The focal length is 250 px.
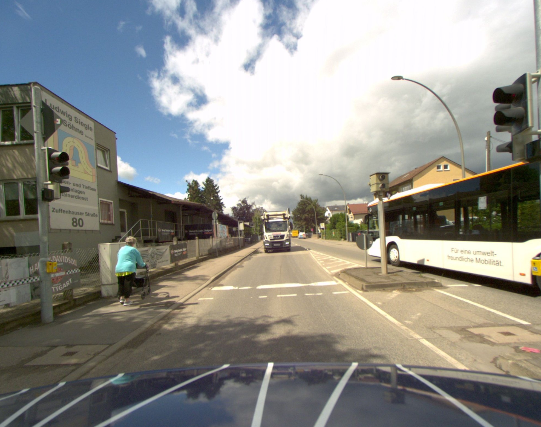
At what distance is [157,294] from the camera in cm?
706

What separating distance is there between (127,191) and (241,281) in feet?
39.8

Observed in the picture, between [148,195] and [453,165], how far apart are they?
4398cm

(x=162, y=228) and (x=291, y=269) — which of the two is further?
(x=162, y=228)

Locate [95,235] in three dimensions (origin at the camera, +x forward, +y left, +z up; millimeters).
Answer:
(13513, 9509, -1250)

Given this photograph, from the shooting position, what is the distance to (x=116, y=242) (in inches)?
583

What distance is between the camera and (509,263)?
5.31 meters

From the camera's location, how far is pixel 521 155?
2.98m

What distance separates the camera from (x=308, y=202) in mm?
73459

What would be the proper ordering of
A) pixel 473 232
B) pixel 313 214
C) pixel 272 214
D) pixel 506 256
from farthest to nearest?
pixel 313 214
pixel 272 214
pixel 473 232
pixel 506 256

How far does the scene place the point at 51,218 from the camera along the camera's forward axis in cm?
1100

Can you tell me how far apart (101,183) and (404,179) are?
43.0 meters

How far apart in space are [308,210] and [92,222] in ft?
203

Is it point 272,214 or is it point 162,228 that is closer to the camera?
point 162,228

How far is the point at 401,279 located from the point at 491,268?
6.59ft

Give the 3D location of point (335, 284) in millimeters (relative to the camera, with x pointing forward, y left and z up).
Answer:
(7593, -2026, -2244)

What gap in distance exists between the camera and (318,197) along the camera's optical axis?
7241 cm

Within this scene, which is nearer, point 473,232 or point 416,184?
point 473,232

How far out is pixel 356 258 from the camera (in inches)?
584

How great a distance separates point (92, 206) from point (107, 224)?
151 centimetres

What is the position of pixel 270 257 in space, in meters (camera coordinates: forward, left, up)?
(17.98, 0.01, -3.28)

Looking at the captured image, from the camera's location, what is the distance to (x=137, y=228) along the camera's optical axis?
17863mm

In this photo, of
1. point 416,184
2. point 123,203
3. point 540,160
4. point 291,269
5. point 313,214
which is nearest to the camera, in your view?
point 540,160
